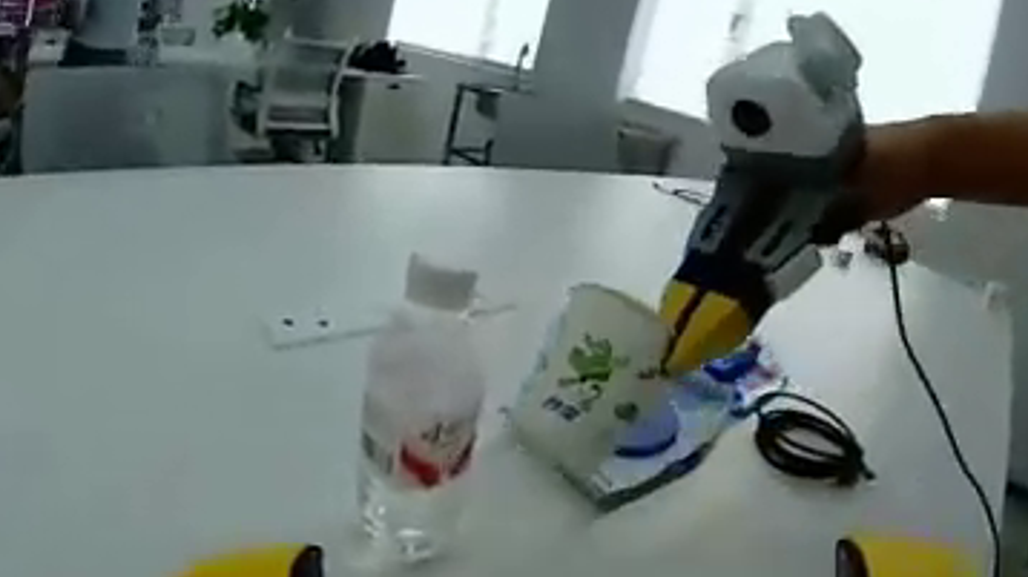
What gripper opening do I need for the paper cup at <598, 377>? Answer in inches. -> About 2.4 in across.
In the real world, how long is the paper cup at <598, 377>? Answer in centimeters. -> About 8.7 cm, I think.
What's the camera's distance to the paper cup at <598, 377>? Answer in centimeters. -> 28.2 cm or so.
